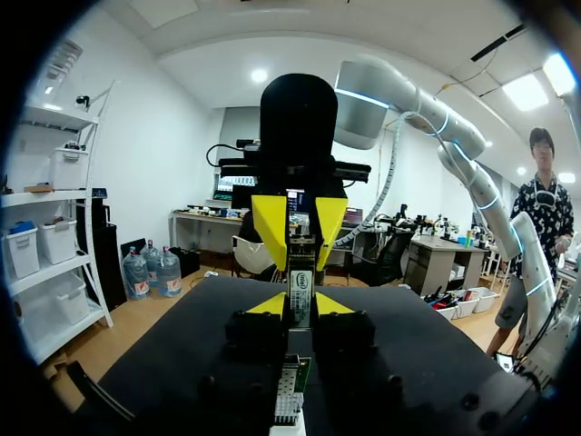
How far is the surface at x=391, y=232 located from the module seen at x=300, y=295?
2.49 m
What distance separates the module seen at x=300, y=295 from the camera?
0.10 m
From where the camera stands, is the surface at x=437, y=236 or the surface at x=418, y=170 closer?
the surface at x=437, y=236
I want to know how far the surface at x=391, y=232 is from the camera.
2.28 m
Determine whether the surface at x=191, y=190 or the surface at x=317, y=68 is closer to the camera.
the surface at x=317, y=68
depth check: the surface at x=374, y=309 vs the surface at x=244, y=116, which is farther
the surface at x=244, y=116
